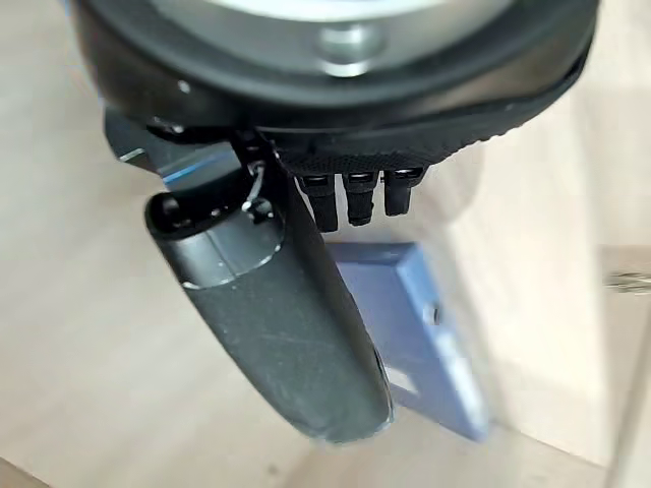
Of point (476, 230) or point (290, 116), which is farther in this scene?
point (476, 230)

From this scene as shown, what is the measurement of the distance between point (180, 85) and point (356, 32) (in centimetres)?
2.6

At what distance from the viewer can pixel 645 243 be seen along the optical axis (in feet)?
0.536

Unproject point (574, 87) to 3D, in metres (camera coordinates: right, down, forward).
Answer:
(0.117, -0.078, 0.143)

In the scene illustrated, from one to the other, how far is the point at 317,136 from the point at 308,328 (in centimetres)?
4.1

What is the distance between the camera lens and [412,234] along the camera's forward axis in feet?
0.826

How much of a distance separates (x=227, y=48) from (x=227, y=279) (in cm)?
3.6

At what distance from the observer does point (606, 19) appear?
0.124 meters

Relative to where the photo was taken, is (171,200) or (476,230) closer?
(171,200)

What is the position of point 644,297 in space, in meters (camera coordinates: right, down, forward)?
(0.189, 0.025, 0.180)

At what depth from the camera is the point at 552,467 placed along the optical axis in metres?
0.302

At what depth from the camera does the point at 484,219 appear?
207 millimetres

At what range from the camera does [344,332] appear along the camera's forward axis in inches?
3.07

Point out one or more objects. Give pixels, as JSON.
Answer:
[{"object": "blue folder", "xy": [417, 341]}]

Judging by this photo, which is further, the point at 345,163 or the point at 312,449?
the point at 312,449

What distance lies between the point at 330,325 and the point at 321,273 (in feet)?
0.044

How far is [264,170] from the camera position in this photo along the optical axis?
0.058m

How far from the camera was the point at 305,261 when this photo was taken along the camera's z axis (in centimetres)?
6.6
